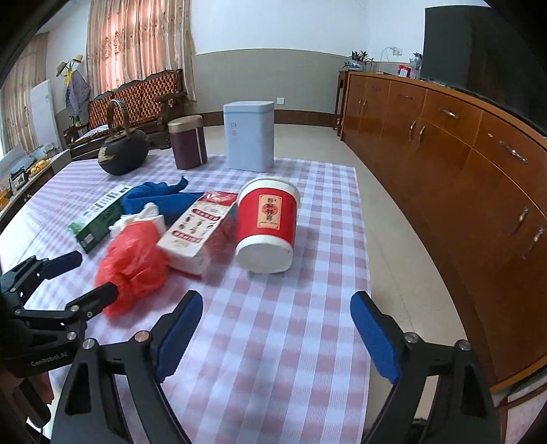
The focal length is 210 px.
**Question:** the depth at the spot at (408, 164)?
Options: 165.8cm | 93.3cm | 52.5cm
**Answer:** 93.3cm

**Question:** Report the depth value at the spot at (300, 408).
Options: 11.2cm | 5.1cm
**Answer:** 11.2cm

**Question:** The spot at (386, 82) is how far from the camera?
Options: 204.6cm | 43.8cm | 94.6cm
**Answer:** 94.6cm

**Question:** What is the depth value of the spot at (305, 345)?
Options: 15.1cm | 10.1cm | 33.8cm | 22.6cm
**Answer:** 15.1cm

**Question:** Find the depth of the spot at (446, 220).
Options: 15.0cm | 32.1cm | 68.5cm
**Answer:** 68.5cm

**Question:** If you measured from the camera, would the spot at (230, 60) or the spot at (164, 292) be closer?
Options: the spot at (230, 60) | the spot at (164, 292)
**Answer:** the spot at (164, 292)

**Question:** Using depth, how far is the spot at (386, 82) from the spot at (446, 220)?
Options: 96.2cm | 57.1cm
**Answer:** 96.2cm

